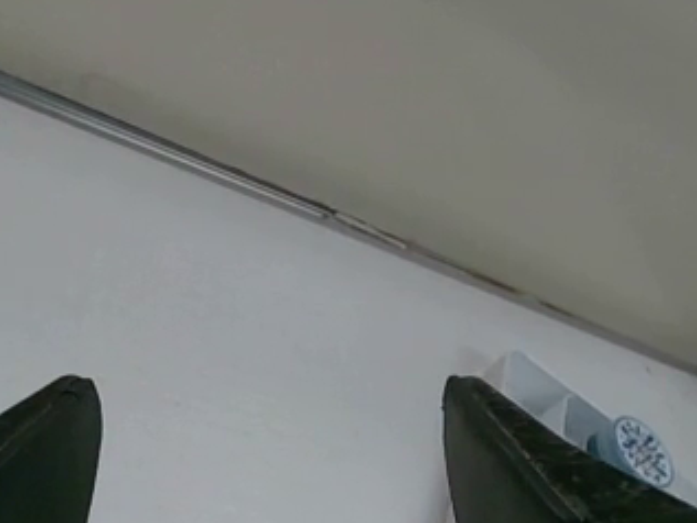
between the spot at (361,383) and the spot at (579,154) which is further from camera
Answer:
the spot at (579,154)
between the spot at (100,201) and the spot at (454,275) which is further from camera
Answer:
the spot at (454,275)
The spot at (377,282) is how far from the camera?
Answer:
roughly 29.7 inches
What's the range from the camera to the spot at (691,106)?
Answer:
roughly 29.8 inches
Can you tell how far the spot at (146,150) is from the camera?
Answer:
roughly 27.1 inches
